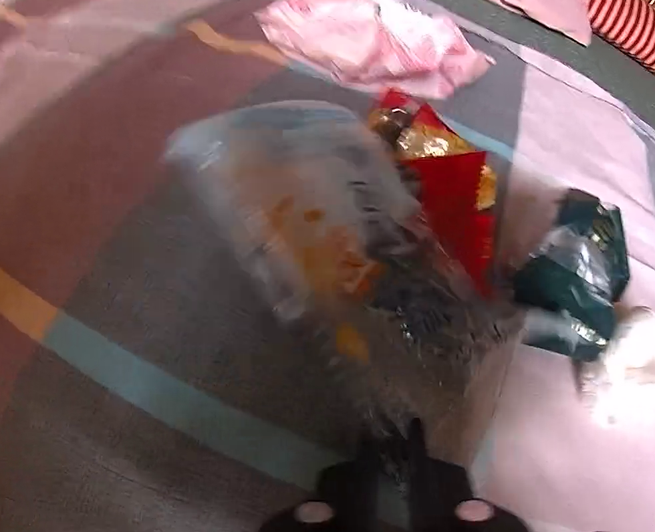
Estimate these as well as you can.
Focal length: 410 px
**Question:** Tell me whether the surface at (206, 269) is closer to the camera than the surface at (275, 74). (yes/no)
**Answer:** yes

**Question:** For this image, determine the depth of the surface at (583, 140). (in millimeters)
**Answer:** 268

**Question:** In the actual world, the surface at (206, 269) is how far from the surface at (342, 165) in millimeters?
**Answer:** 61

